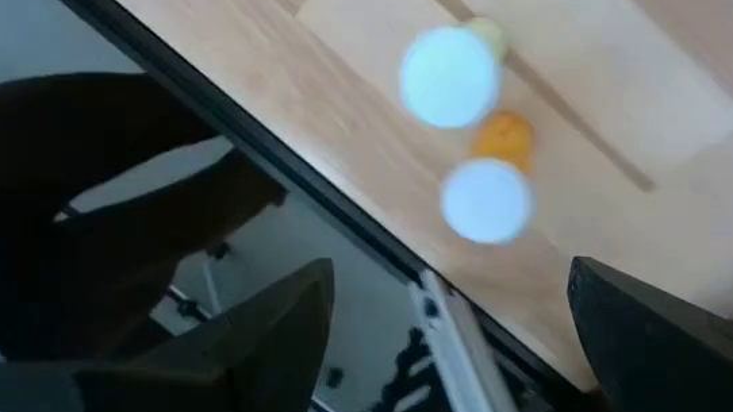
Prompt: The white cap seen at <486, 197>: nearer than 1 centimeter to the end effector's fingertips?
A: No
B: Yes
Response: A: No

